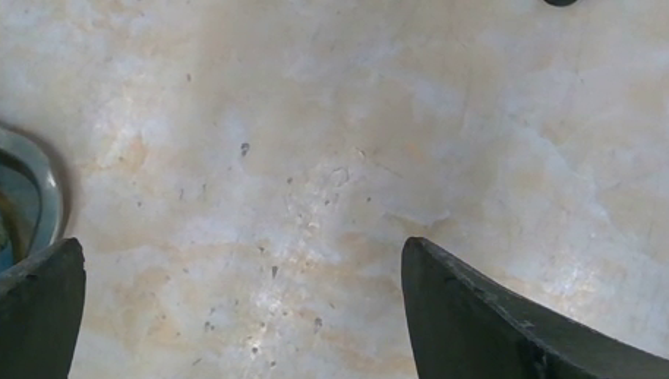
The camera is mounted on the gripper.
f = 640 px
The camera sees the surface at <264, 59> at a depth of 11.2 inches.
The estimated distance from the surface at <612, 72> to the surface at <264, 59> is 5.6 inches.
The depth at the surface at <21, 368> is 4.0 inches.
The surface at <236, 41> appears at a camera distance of 11.3 inches.
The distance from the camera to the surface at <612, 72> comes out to 10.1 inches.
